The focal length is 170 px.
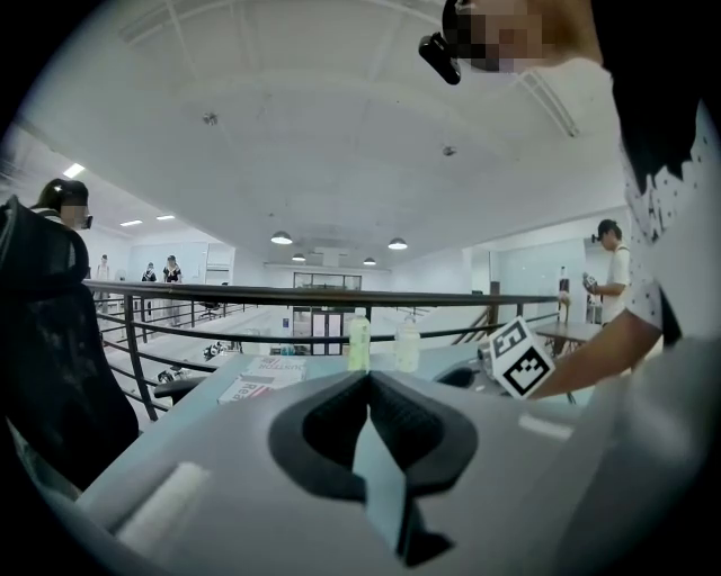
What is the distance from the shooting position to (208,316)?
375.7 cm

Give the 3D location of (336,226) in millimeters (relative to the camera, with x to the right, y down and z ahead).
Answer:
(-988, -2086, 5596)

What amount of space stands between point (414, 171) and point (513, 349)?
394.2 centimetres

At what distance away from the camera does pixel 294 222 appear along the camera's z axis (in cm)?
520.0

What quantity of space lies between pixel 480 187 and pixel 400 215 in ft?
7.803

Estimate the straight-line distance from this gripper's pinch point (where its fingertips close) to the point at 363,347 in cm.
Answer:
38.2

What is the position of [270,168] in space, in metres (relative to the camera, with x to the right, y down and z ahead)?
(-1.952, -2.480, 2.840)

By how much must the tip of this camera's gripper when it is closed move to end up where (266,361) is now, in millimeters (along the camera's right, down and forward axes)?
(-323, 184, 364)

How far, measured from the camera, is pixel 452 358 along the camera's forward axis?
26.60 inches

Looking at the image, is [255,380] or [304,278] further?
[304,278]

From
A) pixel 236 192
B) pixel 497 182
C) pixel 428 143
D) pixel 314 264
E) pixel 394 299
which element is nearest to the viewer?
pixel 394 299

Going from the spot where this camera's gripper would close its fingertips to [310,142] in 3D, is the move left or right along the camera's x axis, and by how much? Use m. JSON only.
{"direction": "left", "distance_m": 0.963}

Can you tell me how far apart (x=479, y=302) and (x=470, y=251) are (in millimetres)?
3859

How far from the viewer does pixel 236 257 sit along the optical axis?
4549 mm

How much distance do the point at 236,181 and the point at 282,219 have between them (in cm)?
201.3

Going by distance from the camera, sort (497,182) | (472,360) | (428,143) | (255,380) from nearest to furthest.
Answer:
(472,360)
(255,380)
(428,143)
(497,182)

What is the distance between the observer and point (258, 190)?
346.7cm

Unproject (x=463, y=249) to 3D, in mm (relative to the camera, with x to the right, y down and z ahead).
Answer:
(2665, -1040, 4193)

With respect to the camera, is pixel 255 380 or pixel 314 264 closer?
pixel 255 380

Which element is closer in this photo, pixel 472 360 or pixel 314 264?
pixel 472 360

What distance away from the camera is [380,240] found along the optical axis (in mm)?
6660

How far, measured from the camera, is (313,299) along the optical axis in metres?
0.729

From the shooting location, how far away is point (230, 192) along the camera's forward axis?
9.798ft

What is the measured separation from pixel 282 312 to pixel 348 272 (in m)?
3.596

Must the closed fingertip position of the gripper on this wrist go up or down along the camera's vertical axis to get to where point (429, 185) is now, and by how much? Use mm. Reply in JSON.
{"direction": "up", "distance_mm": 2427}

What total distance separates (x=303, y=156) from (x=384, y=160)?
1.563 meters

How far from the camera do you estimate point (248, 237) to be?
4876 mm
